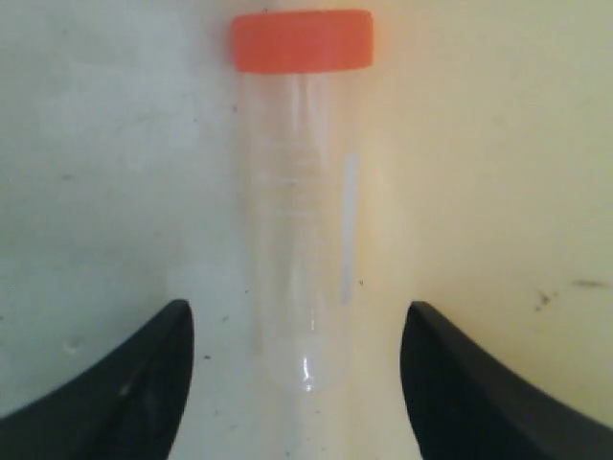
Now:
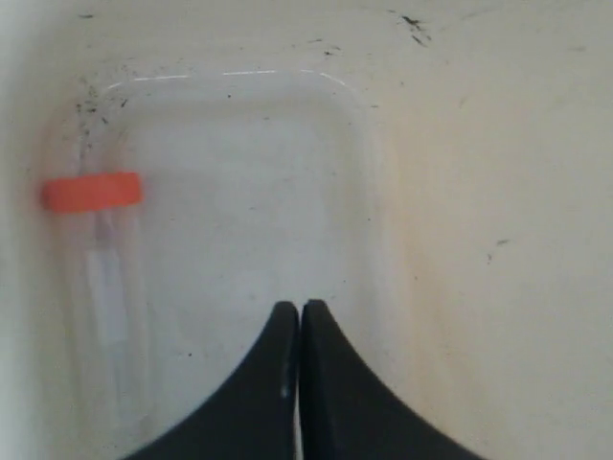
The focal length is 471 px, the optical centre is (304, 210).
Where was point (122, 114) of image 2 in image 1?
out of view
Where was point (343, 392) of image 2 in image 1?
on the gripper
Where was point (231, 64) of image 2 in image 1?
out of view
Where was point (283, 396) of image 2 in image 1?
on the gripper
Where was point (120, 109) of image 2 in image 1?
out of view
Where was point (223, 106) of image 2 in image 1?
out of view
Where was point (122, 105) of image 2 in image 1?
out of view
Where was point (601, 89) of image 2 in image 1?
out of view
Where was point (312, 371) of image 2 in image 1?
on the gripper
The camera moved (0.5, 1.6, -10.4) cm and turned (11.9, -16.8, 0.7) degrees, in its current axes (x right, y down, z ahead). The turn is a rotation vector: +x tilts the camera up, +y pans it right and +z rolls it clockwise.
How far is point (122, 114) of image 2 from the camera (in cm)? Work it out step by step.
In image 1: out of view, so can't triangulate
Depth ≈ 20.6 cm
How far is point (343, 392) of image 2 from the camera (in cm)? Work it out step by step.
In image 1: it moves with the camera, so can't triangulate
Depth ≈ 7.7 cm
